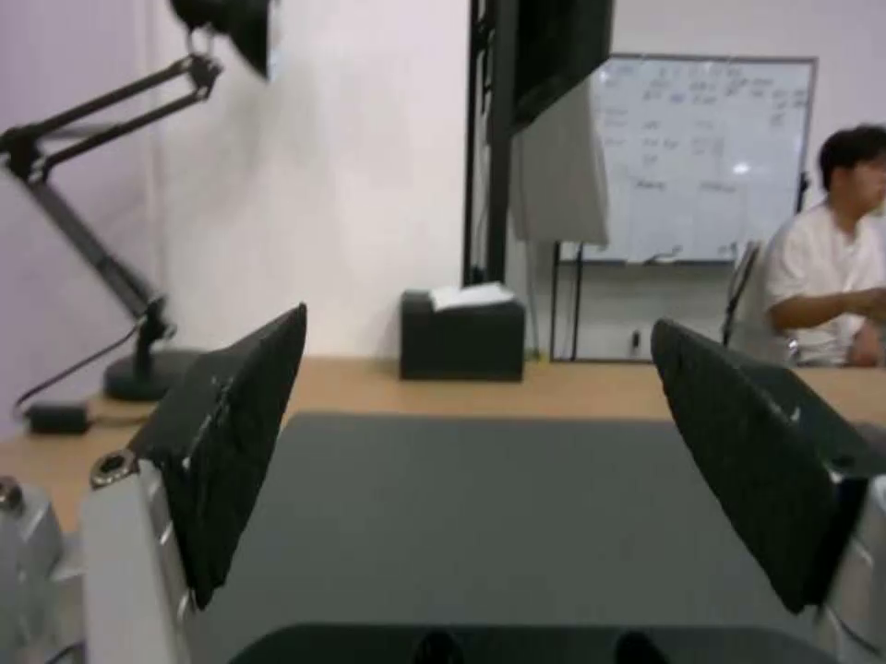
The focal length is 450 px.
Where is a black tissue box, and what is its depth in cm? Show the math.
Location: (461, 334)
Edges: (400, 330), (525, 333)
Span in pixels = sqrt((525 - 400)**2 + (333 - 330)**2) = 125 px
True span ~ 20.4 cm
Depth = focal length * true span / span in pixels = 450 * 20.4 / 125 = 73.4 cm
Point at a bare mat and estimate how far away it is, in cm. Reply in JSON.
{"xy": [481, 516], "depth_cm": 40.2}
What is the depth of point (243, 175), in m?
0.79
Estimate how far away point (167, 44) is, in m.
0.75
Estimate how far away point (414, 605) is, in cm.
30.7
